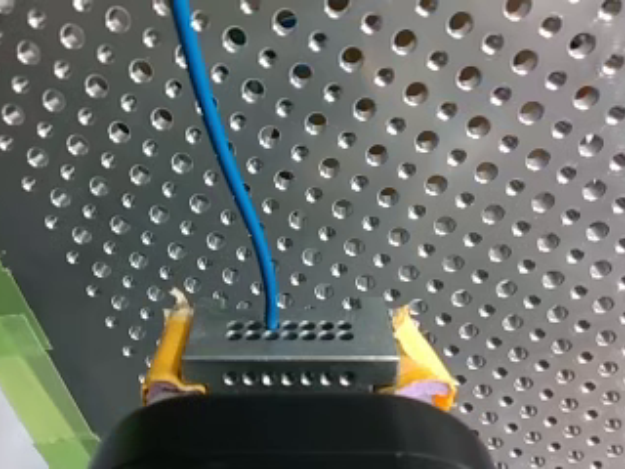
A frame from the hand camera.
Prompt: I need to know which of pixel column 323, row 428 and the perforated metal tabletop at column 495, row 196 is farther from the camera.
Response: perforated metal tabletop at column 495, row 196

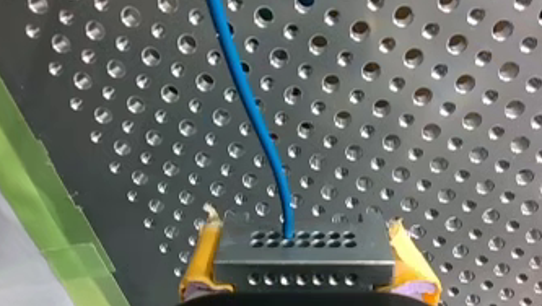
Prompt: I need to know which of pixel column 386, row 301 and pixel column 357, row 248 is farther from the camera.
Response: pixel column 357, row 248

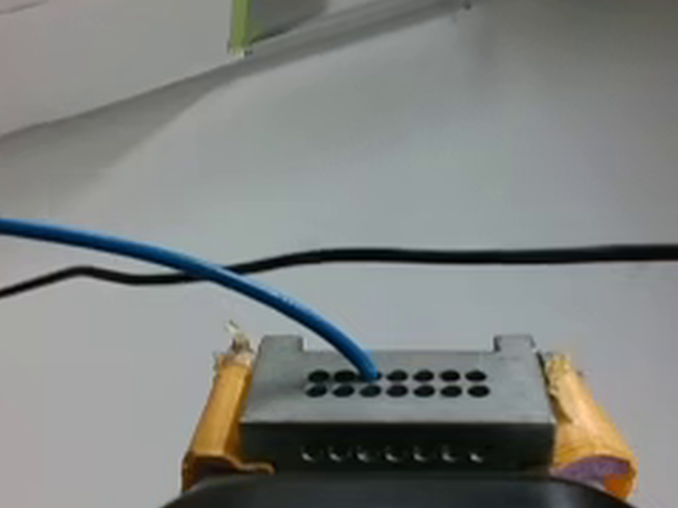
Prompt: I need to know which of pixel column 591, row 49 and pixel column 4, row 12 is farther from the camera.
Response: pixel column 591, row 49

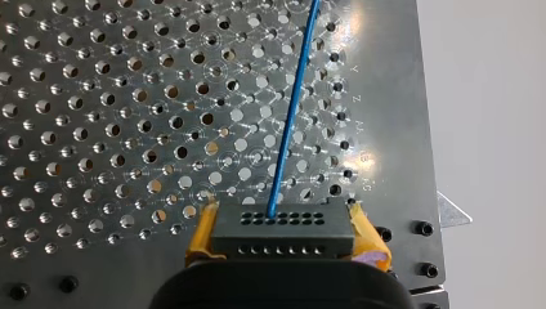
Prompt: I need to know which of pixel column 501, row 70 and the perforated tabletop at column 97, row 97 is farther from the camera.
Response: pixel column 501, row 70

